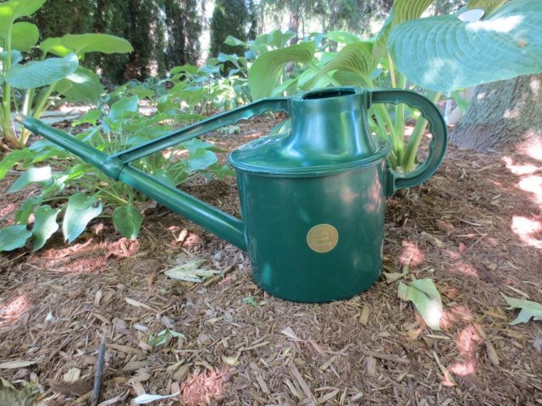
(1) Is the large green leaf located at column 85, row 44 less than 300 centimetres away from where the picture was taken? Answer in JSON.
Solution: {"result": true}
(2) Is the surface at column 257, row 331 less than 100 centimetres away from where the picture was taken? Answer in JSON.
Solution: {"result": true}
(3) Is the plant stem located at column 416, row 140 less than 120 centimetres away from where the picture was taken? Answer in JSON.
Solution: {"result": true}
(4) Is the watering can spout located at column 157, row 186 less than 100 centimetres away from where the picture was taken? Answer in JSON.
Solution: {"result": true}
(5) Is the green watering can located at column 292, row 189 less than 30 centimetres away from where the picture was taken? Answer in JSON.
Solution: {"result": false}
